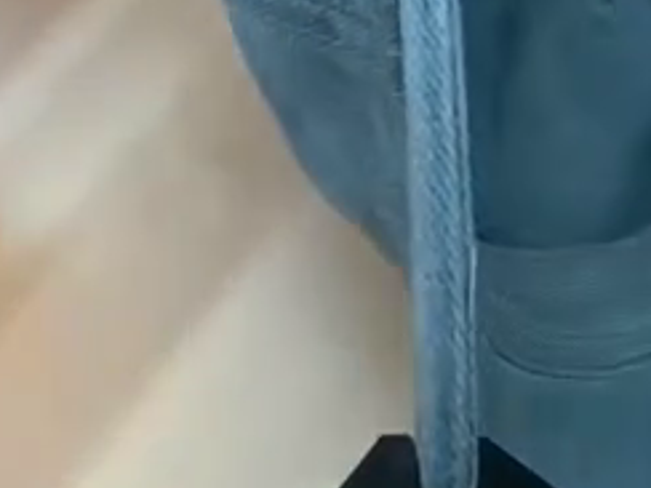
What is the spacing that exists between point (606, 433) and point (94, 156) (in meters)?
0.15

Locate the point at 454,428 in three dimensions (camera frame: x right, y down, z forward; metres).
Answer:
(0.013, 0.018, 0.083)

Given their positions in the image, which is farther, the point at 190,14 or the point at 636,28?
the point at 190,14

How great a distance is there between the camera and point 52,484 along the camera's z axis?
0.21 metres

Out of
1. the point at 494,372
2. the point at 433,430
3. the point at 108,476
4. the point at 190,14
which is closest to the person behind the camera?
the point at 433,430

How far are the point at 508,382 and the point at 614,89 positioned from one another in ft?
0.21

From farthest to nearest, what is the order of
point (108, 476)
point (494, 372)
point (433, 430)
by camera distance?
point (108, 476) > point (494, 372) > point (433, 430)

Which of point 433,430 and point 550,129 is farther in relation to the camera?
point 550,129

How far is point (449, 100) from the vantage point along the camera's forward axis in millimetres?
83

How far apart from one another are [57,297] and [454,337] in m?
0.17

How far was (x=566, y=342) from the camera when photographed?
0.18 metres

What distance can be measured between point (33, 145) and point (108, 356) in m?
0.07

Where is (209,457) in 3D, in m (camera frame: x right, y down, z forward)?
(-0.028, 0.052, 0.206)

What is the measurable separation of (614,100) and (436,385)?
120 mm

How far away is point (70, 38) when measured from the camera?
0.26 metres

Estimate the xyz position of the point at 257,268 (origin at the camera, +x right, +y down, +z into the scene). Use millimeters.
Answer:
(-18, 7, 225)

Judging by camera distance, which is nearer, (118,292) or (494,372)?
(494,372)

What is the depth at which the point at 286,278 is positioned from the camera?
0.22 meters

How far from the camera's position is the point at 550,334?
0.18 meters

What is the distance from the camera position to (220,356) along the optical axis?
0.709ft

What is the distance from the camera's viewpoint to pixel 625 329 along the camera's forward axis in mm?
177

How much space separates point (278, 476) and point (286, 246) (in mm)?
60

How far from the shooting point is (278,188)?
235 millimetres
